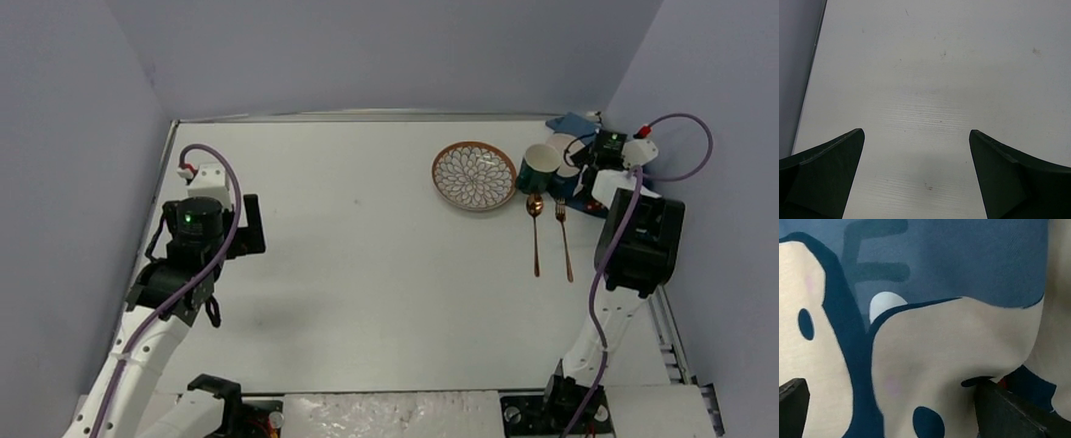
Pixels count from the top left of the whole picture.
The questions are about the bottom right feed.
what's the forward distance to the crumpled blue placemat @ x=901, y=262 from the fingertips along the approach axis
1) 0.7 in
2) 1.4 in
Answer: 2)
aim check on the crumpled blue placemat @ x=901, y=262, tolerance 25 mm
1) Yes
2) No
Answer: 2)
